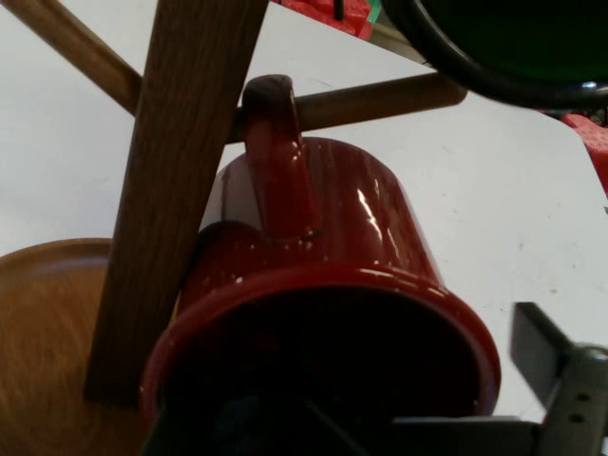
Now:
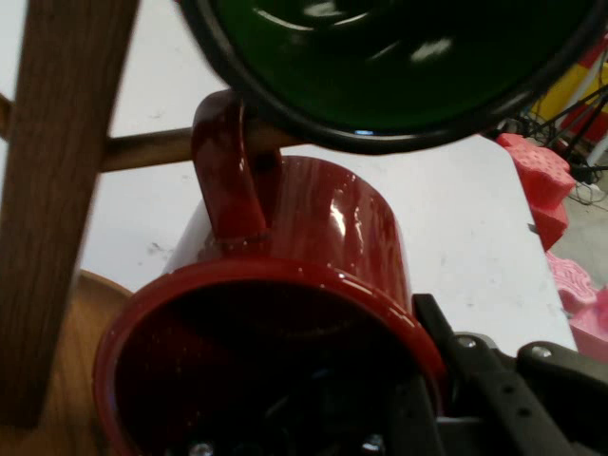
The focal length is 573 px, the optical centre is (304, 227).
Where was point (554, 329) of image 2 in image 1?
out of view
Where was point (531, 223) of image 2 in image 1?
[606, 206]
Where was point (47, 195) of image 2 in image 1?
[173, 167]
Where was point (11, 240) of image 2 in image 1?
[134, 215]
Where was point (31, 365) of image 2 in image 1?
[142, 343]
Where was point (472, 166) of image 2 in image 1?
[542, 148]
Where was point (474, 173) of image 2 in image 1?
[544, 155]
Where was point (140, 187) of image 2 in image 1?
hidden
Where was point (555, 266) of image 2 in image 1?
out of view
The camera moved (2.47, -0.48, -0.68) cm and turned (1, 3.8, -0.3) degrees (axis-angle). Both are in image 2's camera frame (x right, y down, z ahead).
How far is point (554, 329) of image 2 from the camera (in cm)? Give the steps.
In image 1: out of view, so can't triangulate
Depth ≈ 44.4 cm
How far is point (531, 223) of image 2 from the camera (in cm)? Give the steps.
In image 1: (606, 206)
Lens distortion: small
With the camera's turn undone = (606, 206) rotated by (-1, -3.8, 0.3) degrees = (559, 218)
Shift in x = 559 − 531 = 28 px
Pixels from centre = 559 − 304 = 255 px
Depth = (focal length × move right − pixels from centre × move ahead) / shift = (573 × 2.47 − 255 × (-0.68)) / 28 = (1415.31 − (-173.4)) / 28 = 1588.71 / 28 = 56.7 cm
